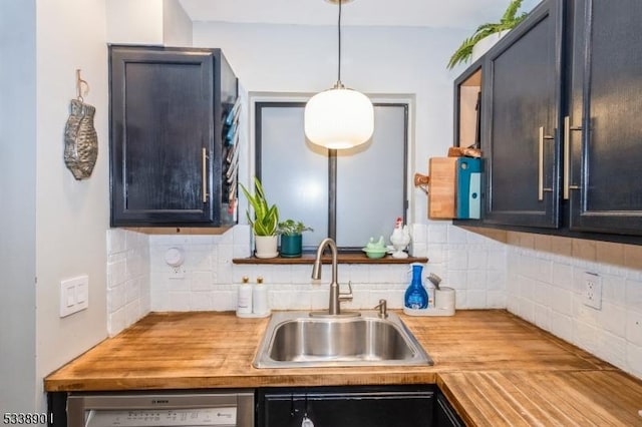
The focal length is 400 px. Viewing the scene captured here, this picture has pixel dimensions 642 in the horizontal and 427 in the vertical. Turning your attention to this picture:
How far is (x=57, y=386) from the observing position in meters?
1.17

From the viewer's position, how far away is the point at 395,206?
6.98 feet

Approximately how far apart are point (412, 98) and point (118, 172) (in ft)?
4.66

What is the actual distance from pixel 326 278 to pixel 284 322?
32cm

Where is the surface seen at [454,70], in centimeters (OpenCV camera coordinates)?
(67, -72, 198)

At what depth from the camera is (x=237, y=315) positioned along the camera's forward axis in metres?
1.86

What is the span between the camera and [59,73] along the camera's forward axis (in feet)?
4.06

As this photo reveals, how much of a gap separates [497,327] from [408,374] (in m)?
0.68

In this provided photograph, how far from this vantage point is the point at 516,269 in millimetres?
1913

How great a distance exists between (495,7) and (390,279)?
4.43 ft

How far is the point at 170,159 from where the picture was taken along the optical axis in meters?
1.55

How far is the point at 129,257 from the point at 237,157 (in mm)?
664

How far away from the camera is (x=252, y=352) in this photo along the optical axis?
4.64ft

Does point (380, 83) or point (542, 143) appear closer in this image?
point (542, 143)

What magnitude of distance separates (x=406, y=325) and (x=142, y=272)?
1.23 m

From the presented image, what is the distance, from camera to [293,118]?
2113 mm

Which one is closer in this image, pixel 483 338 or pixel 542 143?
pixel 542 143

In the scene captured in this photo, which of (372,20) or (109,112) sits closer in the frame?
(109,112)

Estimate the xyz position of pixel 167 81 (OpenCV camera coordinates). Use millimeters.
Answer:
(-600, -514, 1539)

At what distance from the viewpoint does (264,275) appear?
1.96 m

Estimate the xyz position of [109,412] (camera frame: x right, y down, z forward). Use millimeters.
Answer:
(-654, 616, 1224)

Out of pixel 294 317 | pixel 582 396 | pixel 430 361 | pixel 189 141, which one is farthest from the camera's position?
pixel 294 317

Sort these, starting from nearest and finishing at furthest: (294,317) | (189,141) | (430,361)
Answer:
(430,361) < (189,141) < (294,317)
